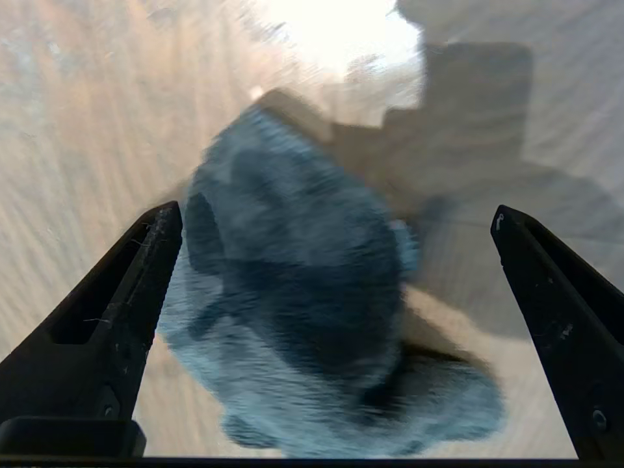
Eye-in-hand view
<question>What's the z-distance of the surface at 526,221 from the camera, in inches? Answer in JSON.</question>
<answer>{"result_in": 4.1}</answer>
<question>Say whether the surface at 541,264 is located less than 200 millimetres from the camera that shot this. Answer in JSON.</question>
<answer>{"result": true}</answer>
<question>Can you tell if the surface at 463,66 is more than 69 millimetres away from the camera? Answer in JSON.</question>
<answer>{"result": true}</answer>
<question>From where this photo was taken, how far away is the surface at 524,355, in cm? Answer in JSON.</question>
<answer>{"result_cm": 17.2}</answer>
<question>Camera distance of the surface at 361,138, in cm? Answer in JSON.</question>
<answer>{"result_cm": 13.7}</answer>
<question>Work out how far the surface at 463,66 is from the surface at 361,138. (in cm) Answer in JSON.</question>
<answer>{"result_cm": 3.5}</answer>
